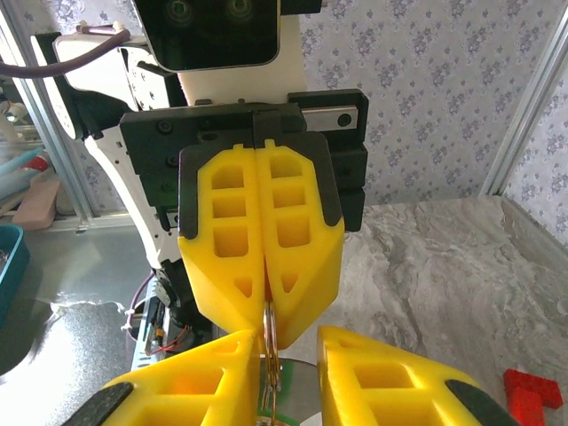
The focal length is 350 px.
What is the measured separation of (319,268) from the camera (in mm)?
99

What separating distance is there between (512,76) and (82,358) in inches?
38.94

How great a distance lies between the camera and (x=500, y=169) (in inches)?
35.00

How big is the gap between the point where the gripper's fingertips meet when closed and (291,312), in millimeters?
9

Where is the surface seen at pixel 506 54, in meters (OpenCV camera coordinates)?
(0.463, -0.333, 0.718)

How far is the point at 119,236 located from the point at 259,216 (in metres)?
0.73

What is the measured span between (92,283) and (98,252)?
0.08 m

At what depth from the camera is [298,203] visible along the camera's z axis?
0.12 metres

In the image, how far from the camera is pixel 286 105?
0.458 ft

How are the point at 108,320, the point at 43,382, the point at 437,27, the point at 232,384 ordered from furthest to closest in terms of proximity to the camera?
1. the point at 437,27
2. the point at 108,320
3. the point at 43,382
4. the point at 232,384

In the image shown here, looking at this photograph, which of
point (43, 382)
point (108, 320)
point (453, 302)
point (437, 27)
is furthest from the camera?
point (437, 27)

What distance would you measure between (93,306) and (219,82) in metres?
0.59

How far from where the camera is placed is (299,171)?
11.9cm

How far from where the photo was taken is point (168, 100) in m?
0.23

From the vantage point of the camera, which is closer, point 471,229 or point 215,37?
point 215,37

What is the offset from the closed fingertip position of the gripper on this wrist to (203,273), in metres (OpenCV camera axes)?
(-0.024, -0.018, 0.005)

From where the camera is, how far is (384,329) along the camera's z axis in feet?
1.88

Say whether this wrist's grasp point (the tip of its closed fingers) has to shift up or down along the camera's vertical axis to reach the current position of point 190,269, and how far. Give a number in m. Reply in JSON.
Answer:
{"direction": "up", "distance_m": 0.019}

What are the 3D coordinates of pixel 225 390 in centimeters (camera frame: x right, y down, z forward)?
(-1.1, 3.2, 6.3)

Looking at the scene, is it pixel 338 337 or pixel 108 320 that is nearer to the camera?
pixel 338 337

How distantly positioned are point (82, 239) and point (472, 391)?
2.687ft

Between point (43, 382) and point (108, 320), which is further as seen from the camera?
point (108, 320)

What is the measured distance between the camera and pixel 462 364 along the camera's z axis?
527 millimetres

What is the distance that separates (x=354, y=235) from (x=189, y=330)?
391 mm

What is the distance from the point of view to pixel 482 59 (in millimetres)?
717

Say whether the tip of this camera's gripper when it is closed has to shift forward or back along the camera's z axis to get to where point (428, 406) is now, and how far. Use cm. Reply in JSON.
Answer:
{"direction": "back", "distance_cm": 3.5}

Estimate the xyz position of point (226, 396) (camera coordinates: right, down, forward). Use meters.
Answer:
(-0.010, 0.032, 0.060)
